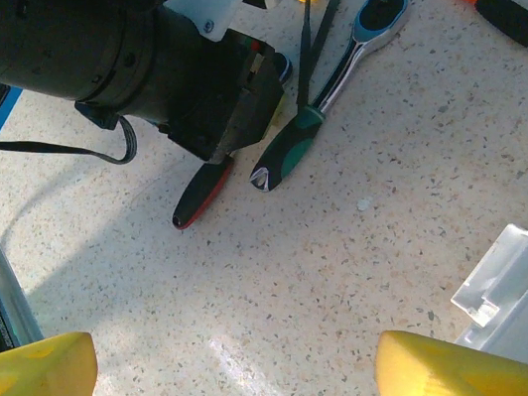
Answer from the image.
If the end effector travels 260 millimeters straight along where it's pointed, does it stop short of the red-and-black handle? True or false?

False

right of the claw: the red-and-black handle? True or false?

False

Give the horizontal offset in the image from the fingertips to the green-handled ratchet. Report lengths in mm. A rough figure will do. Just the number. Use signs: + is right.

71

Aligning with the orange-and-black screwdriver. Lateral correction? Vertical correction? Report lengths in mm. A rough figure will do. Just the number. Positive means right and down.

[143, -80]

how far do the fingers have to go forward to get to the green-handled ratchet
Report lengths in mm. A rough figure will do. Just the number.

200

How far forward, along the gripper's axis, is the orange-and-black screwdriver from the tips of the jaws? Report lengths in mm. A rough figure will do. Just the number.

175

